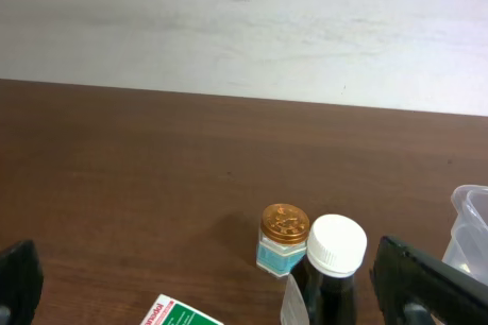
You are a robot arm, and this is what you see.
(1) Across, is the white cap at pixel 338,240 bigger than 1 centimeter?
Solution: yes
